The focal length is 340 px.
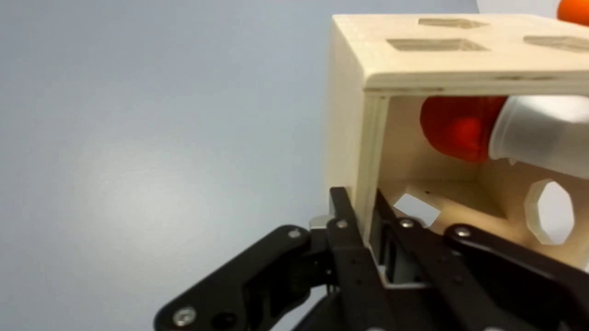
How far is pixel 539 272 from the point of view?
0.098m

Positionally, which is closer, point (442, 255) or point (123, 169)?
point (442, 255)

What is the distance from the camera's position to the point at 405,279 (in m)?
0.111

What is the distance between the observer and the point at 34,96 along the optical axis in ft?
1.698

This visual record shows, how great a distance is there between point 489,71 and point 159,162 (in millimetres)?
432

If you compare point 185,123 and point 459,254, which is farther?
point 185,123

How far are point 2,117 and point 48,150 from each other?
0.353ft

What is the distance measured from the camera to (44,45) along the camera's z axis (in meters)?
0.568

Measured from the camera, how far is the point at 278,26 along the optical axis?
61.7cm

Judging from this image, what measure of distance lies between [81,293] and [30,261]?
0.076 m

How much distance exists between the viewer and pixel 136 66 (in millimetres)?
551

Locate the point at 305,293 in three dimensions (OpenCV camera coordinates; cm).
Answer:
(0.3, 4.6, 12.4)

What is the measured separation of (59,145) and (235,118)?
0.245 metres

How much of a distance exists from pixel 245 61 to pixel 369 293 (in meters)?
0.541

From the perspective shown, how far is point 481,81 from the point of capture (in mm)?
106

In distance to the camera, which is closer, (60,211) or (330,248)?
(330,248)

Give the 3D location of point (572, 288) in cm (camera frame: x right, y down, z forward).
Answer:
(7.5, 3.3, 9.3)

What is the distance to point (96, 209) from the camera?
1.395 ft

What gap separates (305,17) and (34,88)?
465mm

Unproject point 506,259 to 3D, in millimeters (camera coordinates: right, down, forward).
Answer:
(65, 29, 105)

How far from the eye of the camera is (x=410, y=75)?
0.349 ft
